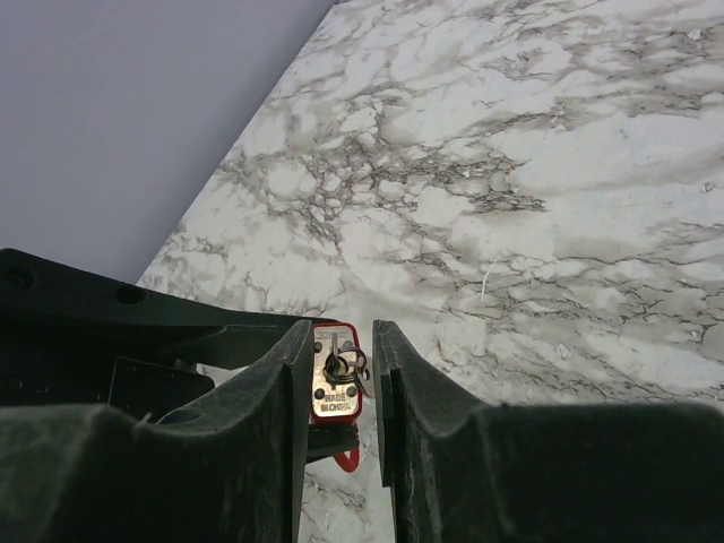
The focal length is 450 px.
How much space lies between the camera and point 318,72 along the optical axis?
0.685 meters

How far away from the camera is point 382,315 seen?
1.280 feet

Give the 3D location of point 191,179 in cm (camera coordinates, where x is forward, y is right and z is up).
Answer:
(73.5, -28.5, 15.6)

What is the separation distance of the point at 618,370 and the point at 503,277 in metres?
0.104

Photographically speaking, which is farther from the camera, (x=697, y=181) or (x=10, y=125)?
(x=10, y=125)

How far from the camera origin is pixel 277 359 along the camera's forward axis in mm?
105

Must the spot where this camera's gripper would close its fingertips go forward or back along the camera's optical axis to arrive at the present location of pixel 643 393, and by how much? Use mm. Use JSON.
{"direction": "forward", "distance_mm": 108}

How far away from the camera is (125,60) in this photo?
2.049 feet

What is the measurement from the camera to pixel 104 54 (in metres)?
0.606

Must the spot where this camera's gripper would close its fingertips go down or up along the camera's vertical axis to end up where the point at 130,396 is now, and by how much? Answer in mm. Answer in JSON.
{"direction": "down", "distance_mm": 30}

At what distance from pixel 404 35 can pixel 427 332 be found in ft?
1.449

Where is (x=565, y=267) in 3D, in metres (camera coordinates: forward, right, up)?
(0.319, 0.145, 0.004)

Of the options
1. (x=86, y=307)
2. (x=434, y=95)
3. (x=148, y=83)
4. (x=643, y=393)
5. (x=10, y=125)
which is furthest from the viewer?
(x=148, y=83)

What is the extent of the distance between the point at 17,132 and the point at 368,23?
507 millimetres

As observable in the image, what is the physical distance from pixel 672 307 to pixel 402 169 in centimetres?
28.1

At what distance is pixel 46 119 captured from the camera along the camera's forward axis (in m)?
0.584

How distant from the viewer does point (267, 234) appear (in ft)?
1.802

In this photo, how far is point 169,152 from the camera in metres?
0.699

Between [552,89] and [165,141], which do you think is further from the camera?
[165,141]

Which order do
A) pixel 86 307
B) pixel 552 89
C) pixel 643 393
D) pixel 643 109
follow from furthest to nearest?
pixel 552 89
pixel 643 109
pixel 643 393
pixel 86 307

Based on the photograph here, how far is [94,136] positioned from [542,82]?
23.20 inches

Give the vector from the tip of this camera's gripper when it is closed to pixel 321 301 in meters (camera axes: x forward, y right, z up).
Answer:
(0.291, -0.035, -0.009)

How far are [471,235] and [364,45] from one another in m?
0.413

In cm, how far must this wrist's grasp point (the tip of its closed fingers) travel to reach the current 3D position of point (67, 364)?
10.0

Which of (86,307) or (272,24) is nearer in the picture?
(86,307)

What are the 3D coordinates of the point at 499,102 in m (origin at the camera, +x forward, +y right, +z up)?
(0.436, 0.133, 0.169)

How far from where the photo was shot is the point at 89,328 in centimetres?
15.2
